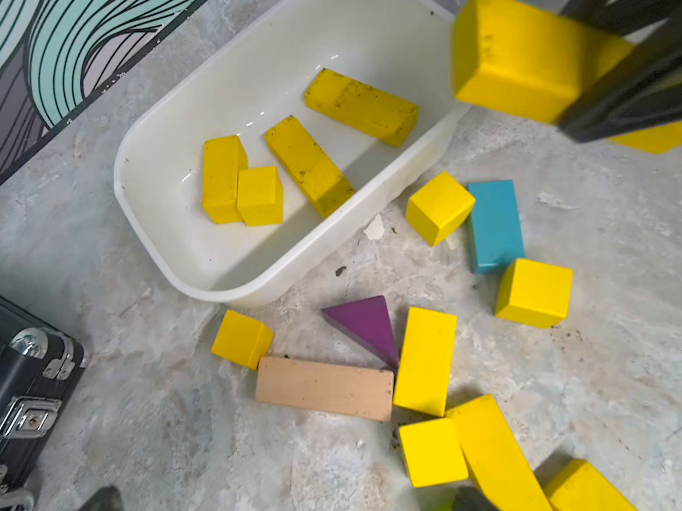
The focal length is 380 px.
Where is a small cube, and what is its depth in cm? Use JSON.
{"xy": [440, 206], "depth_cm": 24.9}
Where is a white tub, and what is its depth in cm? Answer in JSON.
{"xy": [354, 22], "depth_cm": 31.1}
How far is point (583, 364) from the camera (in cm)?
23.0
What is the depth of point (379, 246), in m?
0.28
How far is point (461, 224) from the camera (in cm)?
27.1
